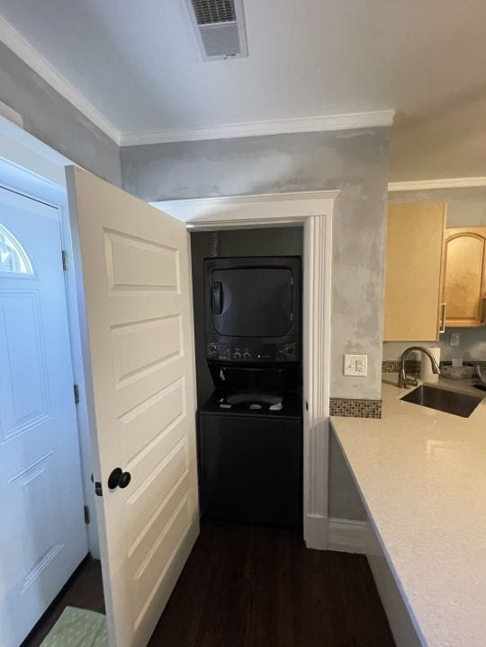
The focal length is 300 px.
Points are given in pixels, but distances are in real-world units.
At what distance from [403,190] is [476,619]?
2.61 metres

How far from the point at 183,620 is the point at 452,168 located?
315 centimetres

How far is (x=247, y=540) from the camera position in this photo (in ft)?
6.18

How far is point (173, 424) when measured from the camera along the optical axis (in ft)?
5.10

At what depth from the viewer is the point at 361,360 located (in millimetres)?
1599

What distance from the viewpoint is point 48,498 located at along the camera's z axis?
4.80ft

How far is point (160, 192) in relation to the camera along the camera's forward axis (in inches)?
66.4

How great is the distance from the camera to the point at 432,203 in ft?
6.00

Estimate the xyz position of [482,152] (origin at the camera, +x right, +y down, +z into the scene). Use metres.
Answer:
(1.50, -1.08, 1.88)

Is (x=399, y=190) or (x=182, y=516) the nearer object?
(x=182, y=516)

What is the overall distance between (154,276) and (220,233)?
1351 millimetres

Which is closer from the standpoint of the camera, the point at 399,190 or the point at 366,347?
the point at 366,347

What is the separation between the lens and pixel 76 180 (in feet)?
2.93

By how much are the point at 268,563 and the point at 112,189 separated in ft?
6.73

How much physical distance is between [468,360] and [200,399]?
7.59 feet

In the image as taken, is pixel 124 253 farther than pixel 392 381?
No

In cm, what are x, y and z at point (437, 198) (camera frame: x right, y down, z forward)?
(158, -102, 243)

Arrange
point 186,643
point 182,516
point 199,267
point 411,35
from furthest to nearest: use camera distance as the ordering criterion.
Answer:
1. point 199,267
2. point 182,516
3. point 186,643
4. point 411,35

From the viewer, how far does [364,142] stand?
1502 millimetres

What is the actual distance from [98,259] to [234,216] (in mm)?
842

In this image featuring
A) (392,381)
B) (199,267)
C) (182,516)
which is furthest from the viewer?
(199,267)

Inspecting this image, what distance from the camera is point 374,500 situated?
3.34 feet

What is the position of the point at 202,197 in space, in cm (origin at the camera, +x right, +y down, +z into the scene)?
(-22, -69, 165)
